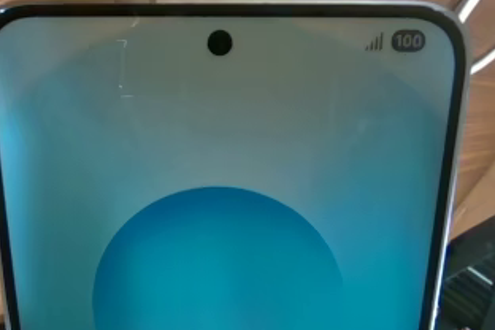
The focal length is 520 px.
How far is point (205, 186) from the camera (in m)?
0.081
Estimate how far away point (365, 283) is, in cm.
8.6
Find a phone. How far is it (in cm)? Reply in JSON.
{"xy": [221, 135], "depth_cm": 7.9}
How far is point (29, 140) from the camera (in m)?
0.079
